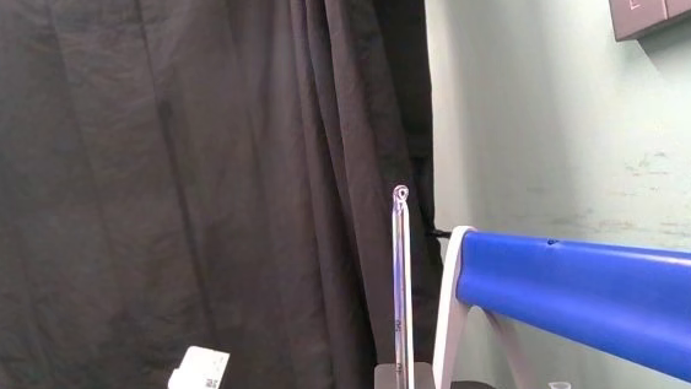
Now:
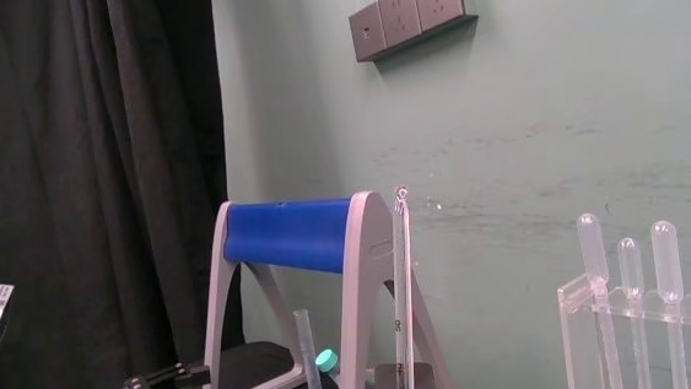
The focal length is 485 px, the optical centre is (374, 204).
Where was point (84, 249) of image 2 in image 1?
[294, 251]
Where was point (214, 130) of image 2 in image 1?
[422, 130]
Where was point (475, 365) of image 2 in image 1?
out of view
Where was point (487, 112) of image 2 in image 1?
out of view
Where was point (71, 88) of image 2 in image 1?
[288, 91]
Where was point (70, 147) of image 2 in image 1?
[285, 150]
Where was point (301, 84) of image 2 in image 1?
[527, 74]
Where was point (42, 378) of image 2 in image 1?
[255, 371]
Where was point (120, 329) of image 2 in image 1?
[324, 335]
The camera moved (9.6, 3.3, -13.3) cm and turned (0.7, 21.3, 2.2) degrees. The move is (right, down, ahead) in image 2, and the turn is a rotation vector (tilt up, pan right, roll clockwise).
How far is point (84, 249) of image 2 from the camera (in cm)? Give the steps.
Same point in image 1: (294, 251)
Lens distortion: small
With the camera's turn undone = (294, 251) rotated by (-0.7, -21.3, -2.2) degrees = (89, 272)
Disparity in y = 272 − 249 = 23 px
Pixels from centre = 272 − 204 = 68 px
Depth = (focal length × move down − pixels from centre × move ahead) / disparity = (485 × 3.3 − 68 × (-13.3)) / 23 = (1600.5 − (-904.4)) / 23 = 2504.9 / 23 = 108.9 cm
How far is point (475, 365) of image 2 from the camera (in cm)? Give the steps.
Same point in image 1: out of view, so can't triangulate
Estimated depth ≈ 87.0 cm
